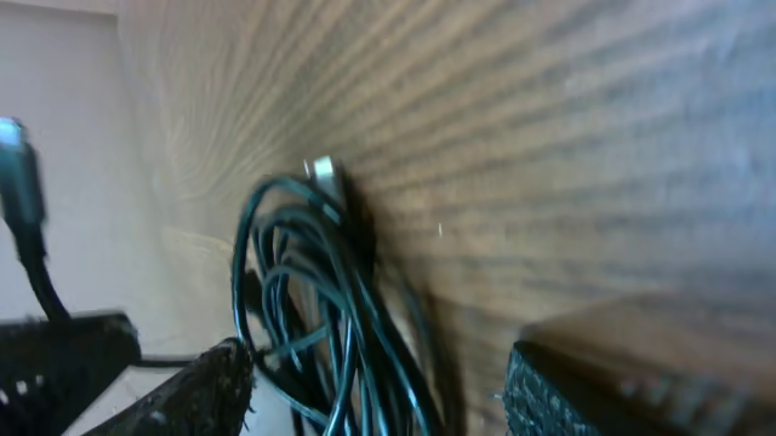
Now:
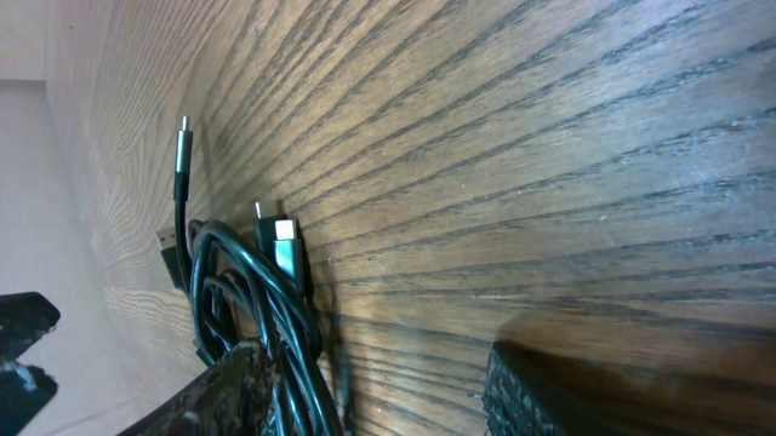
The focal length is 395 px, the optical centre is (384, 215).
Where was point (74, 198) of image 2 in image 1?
[139, 135]
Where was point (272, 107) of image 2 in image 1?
[380, 31]
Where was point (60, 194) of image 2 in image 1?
[126, 131]
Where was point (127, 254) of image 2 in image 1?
[186, 196]
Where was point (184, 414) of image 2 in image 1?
on the gripper
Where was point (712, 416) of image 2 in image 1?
on the gripper
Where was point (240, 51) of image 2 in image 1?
out of view
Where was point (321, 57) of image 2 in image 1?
out of view
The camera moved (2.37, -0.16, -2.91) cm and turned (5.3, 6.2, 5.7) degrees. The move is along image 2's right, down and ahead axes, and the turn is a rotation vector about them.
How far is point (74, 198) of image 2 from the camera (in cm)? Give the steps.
Same point in image 1: (139, 135)
Lens distortion: small
Corrected for the turn = (139, 135) rotated by (-5.3, -6.2, -5.7) degrees = (73, 196)
Disparity in y = 196 − 198 = -2 px, too small to triangulate
Estimated depth ≈ 72.6 cm
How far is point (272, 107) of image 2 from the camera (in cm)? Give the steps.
Same point in image 1: (380, 31)
Lens distortion: small
Corrected for the turn = (380, 31) rotated by (-5.3, -6.2, -5.7) degrees = (322, 76)
Disparity in x = 322 − 272 = 50 px
Pixels from centre = 322 − 384 = -62 px
Depth = (focal length × move right − pixels from centre × move ahead) / disparity = (395 × 2.37 − (-62) × (-2.91)) / 50 = (936.15 − 180.42) / 50 = 755.73 / 50 = 15.1 cm
